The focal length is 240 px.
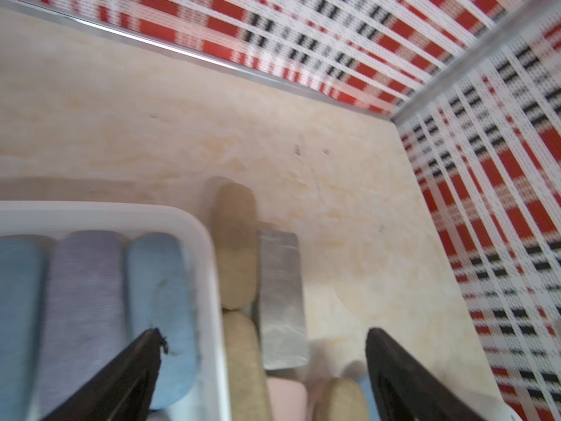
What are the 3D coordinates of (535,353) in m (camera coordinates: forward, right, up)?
(0.528, 0.515, -0.273)

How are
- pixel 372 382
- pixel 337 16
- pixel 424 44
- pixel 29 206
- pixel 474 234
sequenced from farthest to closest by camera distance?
pixel 474 234 → pixel 424 44 → pixel 337 16 → pixel 29 206 → pixel 372 382

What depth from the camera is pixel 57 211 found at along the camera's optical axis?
19.1 centimetres

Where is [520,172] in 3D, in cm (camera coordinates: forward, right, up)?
(55.1, 51.1, 7.7)

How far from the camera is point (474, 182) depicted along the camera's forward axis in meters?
0.616

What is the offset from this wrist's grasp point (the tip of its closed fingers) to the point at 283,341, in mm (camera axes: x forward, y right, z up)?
(195, 11, -100)

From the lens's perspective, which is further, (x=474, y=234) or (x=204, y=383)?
(x=474, y=234)

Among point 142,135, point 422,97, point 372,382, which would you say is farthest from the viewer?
point 422,97

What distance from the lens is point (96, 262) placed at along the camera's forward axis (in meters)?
0.217

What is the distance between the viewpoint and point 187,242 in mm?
266

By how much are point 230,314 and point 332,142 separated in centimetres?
41.3

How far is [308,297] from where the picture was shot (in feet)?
1.212

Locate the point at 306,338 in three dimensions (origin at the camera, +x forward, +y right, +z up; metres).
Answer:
(0.307, 0.032, -0.152)

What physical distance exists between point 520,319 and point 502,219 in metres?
0.199

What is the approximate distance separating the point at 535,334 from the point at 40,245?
0.838 metres

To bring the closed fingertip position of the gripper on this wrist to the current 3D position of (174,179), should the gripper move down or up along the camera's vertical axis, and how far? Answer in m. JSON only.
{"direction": "up", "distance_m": 0.092}

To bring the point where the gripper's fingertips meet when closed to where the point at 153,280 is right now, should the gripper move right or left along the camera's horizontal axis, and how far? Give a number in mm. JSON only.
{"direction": "left", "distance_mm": 126}

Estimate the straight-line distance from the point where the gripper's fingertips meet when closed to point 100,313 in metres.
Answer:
0.195

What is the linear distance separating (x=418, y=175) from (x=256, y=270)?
62.5 centimetres

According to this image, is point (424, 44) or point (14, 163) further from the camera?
point (424, 44)

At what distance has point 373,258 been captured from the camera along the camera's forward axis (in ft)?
1.552

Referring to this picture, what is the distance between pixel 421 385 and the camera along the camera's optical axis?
2.72 inches

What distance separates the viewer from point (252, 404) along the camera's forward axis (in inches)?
9.05

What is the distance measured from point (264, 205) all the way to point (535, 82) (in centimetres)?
62.1

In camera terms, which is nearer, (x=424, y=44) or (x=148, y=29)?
(x=148, y=29)

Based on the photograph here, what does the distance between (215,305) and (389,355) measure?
18.3 centimetres

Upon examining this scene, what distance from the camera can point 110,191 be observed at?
278 mm
